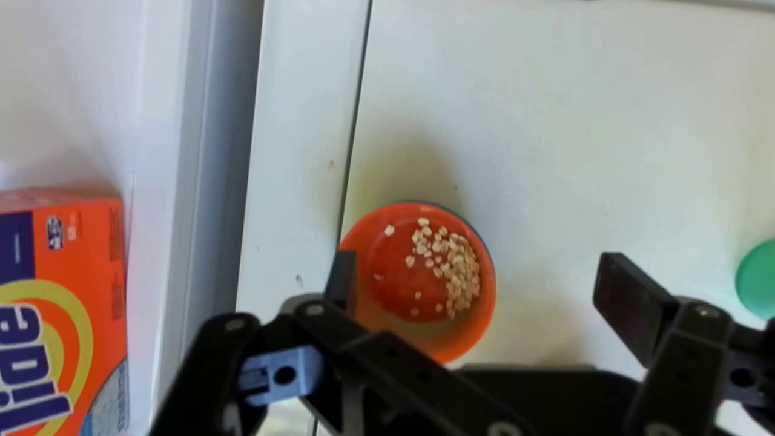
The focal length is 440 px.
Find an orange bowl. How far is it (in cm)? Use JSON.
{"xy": [405, 273], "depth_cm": 36.1}
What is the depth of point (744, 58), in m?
0.330
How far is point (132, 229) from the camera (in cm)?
40.0
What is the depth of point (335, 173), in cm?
37.8
